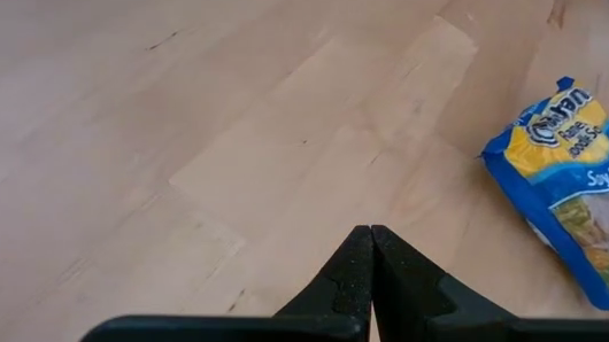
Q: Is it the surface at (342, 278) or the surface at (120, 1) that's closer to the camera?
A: surface at (342, 278)
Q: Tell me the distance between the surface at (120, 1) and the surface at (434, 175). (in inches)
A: 8.7
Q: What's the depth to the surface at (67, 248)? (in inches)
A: 6.2
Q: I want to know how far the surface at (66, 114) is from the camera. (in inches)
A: 7.4
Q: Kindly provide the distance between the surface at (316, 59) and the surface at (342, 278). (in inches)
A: 8.2
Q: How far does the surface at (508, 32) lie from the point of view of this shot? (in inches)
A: 13.5
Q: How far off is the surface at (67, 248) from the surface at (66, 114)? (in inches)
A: 2.7
